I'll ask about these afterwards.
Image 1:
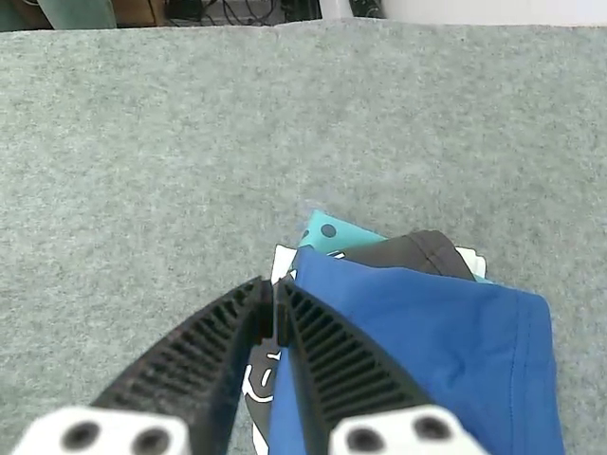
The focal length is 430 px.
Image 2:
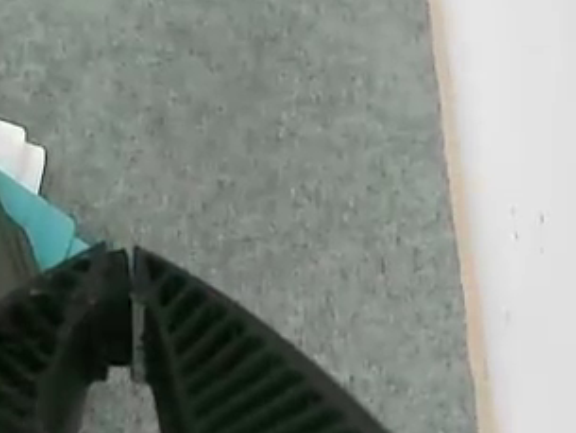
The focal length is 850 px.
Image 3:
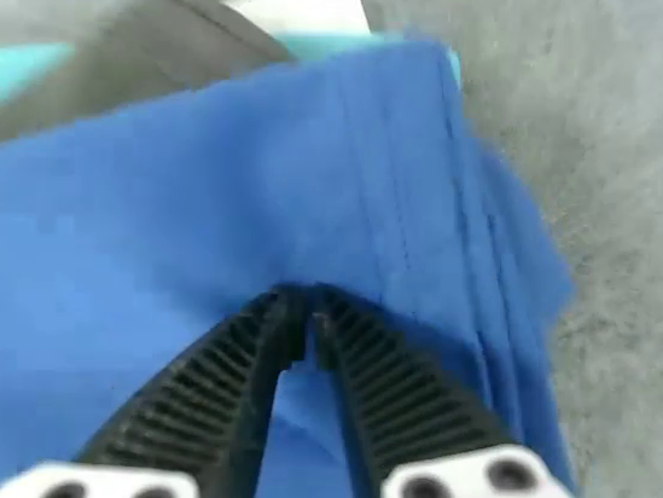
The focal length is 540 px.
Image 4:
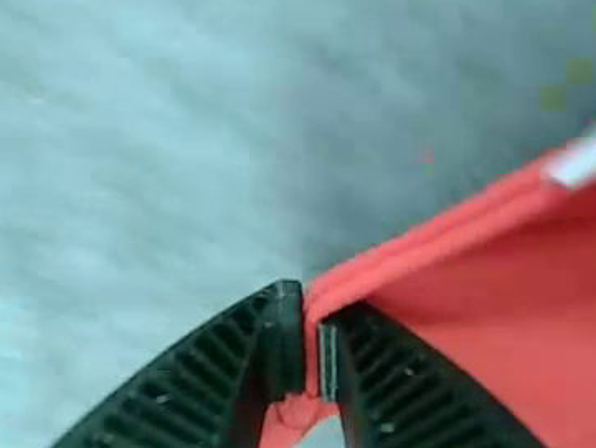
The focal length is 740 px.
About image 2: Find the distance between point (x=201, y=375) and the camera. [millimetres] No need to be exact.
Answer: 104 millimeters.
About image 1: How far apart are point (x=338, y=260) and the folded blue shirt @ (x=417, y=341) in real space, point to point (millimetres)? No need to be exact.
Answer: 68 millimeters.
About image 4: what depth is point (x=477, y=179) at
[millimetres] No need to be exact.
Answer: 125 millimeters.
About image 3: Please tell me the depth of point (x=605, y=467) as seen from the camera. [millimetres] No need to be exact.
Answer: 195 millimeters.
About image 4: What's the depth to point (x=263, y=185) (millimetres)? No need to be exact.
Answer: 128 millimeters.
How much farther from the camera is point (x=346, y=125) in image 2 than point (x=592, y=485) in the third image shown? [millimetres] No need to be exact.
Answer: 231 millimeters.
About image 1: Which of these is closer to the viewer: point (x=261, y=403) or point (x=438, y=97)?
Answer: Point (x=261, y=403).
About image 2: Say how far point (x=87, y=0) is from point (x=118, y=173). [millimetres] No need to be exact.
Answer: 76 millimeters.
